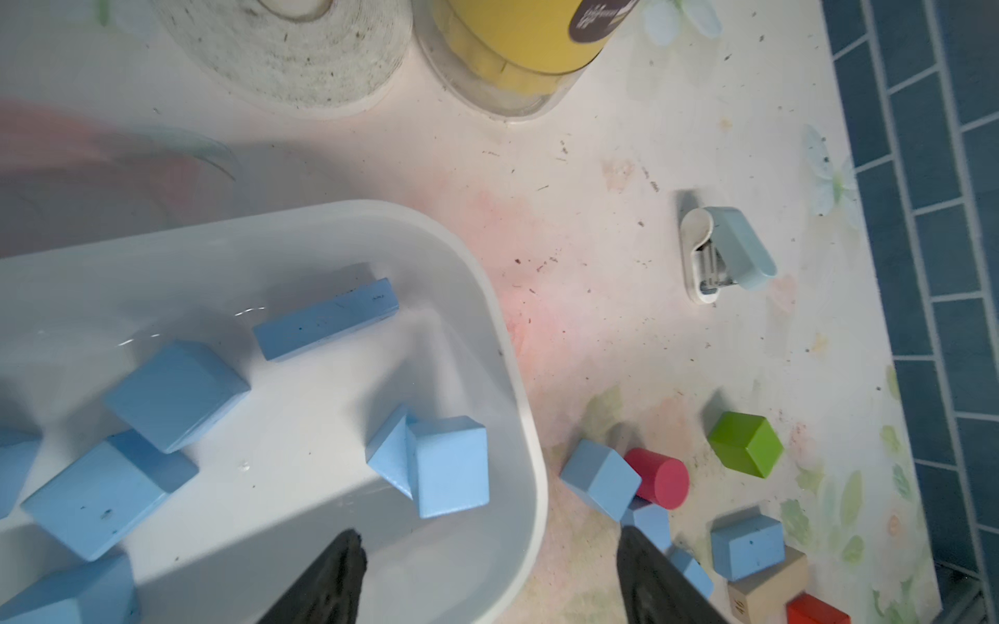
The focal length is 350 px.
> How far is it, along the gripper's heading, from the fingertips to the red cylinder in inches? Use a full sentence.
Counting only the direction the gripper points, the red cylinder is ahead of the jaw tips by 3.7 inches.
> How far is it, along the gripper's heading, from the fingertips to the large block at pixel column 369, row 304 in inches? Use a full sentence.
Counting only the direction the gripper points, the large block at pixel column 369, row 304 is ahead of the jaw tips by 3.4 inches.
> How far is it, along the gripper's heading, from the fingertips to the green block at pixel column 744, row 440 in inches? Use a full sentence.
Counting only the direction the gripper points, the green block at pixel column 744, row 440 is ahead of the jaw tips by 5.0 inches.
> How far is it, along the gripper's heading, from the fingertips to the blue cube at pixel column 95, row 501 in inches? Use a full sentence.
Counting only the direction the gripper points, the blue cube at pixel column 95, row 501 is ahead of the jaw tips by 0.9 inches.
> From the jaws, how far left or right is the green block at pixel column 744, row 440 in inches? Use a full sentence.
The left-right offset of the green block at pixel column 744, row 440 with respect to the end effector is 7.1 inches right.
> Relative to the gripper, how far over to the left or right is the red cylinder in inches? Use a full sentence.
Taken left-right from the claw, the red cylinder is located 4.3 inches right.
